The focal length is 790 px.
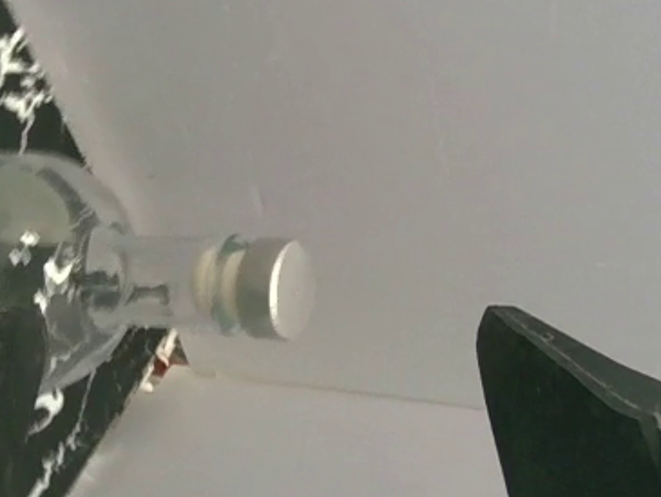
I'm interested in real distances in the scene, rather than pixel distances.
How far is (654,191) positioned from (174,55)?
0.894ft

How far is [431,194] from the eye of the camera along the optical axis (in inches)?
18.05

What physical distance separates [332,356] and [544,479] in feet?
1.51

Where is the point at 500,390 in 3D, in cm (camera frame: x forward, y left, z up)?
(13.7, -2.9, -2.4)

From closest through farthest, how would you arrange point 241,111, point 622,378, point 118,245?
point 622,378 < point 118,245 < point 241,111

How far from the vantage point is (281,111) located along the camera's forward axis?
1.491 feet

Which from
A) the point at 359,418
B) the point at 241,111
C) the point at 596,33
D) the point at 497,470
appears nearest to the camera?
the point at 596,33

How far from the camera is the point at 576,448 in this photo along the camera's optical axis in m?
0.10

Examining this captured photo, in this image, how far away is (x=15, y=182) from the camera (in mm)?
279

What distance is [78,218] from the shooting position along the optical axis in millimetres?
281

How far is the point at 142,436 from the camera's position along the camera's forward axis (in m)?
0.60

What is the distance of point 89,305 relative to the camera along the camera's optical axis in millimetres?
274

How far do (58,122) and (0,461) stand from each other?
399mm

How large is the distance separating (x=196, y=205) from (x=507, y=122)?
220 millimetres

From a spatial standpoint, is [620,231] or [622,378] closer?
[622,378]

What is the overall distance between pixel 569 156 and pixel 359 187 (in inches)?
4.78

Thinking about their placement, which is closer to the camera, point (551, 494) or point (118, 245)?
point (551, 494)

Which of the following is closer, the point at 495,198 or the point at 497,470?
the point at 495,198

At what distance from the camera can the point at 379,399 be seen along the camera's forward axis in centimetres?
57.5

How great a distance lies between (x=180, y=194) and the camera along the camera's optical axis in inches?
20.76

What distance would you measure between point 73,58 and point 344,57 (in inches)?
7.01

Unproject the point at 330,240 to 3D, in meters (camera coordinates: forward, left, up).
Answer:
(0.508, 0.001, 0.006)

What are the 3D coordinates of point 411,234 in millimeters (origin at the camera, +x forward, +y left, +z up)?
(481, -48, 9)
